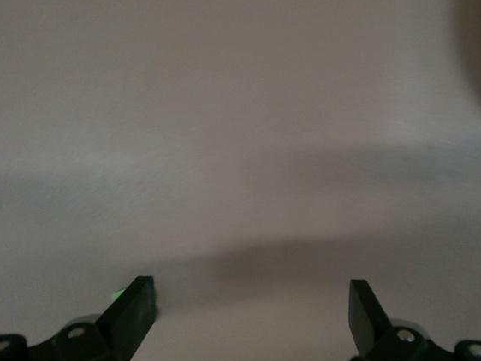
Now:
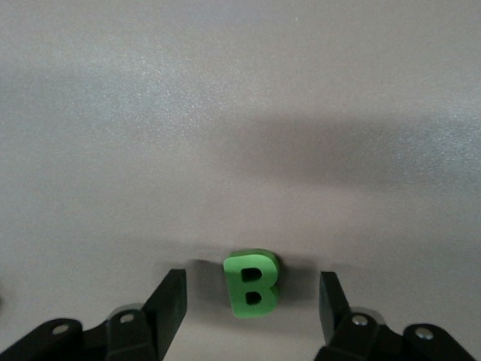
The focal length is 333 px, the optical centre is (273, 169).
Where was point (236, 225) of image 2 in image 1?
[114, 272]
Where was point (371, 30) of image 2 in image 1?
[169, 134]
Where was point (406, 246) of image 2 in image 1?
[226, 261]
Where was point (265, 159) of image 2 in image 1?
[123, 225]
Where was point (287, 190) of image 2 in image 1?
[141, 242]
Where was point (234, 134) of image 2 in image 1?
[100, 214]
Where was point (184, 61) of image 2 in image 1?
[61, 176]
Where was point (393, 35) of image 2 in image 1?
[183, 134]
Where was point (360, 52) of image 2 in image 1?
[166, 148]
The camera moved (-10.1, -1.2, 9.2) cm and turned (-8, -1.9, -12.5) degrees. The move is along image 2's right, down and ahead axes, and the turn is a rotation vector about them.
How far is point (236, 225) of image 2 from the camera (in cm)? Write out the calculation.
Match in image 1: (114, 272)
Lens distortion: small
Without the rotation = (114, 272) rotated by (8, 1.9, 12.5) degrees = (118, 188)
Shift in x = 118 - 236 = -118 px
Pixels from centre = 118 - 273 = -155 px
Depth = (focal length × move right - pixels from centre × move ahead) / shift = (333 × (-10.1) - (-155) × 9.2) / (-118) = (-3363.3 - (-1426)) / (-118) = -1937.3 / (-118) = 16.4 cm
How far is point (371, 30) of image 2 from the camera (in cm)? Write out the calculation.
Match in image 1: (169, 134)
Lens distortion: small
Without the rotation = (169, 134) rotated by (8, 1.9, 12.5) degrees = (193, 66)
Shift in x = 193 - 371 = -178 px
Pixels from centre = 193 - 273 = -80 px
Depth = (focal length × move right - pixels from centre × move ahead) / shift = (333 × (-10.1) - (-80) × 9.2) / (-178) = (-3363.3 - (-736)) / (-178) = -2627.3 / (-178) = 14.8 cm
